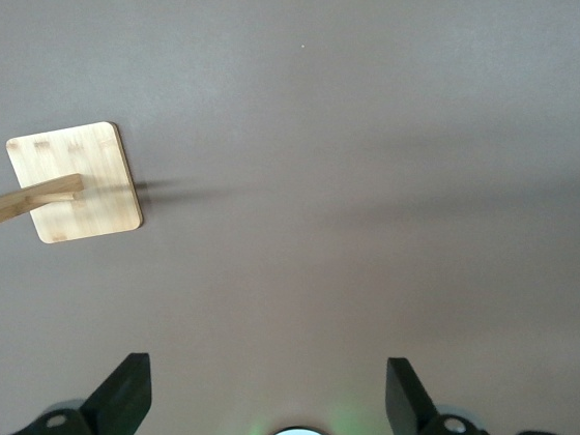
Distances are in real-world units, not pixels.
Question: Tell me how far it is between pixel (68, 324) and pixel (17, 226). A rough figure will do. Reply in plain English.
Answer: Going straight from pixel (68, 324) to pixel (17, 226) covers 18 centimeters.

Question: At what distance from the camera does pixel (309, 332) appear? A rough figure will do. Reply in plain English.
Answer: The distance from the camera to pixel (309, 332) comes out to 66 centimeters.

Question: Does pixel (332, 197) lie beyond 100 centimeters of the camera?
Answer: no

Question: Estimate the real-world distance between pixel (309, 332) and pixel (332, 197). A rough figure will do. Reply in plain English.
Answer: Measured in 3D, the distance from pixel (309, 332) to pixel (332, 197) is 23 centimeters.

